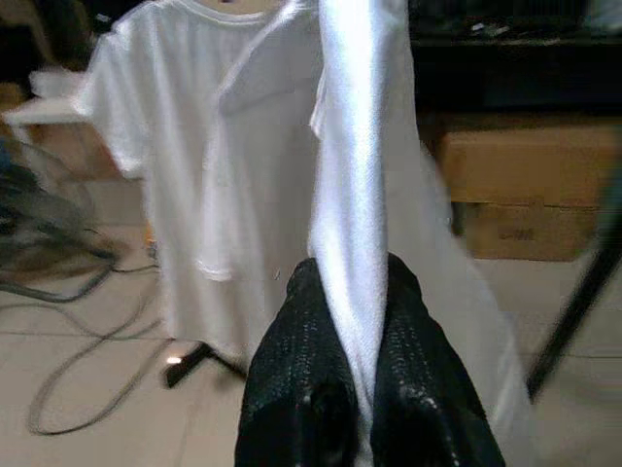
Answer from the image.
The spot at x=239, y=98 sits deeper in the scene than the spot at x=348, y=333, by 43.4 cm.
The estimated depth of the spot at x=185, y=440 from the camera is 85.4 cm.
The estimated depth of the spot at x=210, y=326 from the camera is 75.1 cm.
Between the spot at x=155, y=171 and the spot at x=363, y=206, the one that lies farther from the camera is the spot at x=155, y=171.
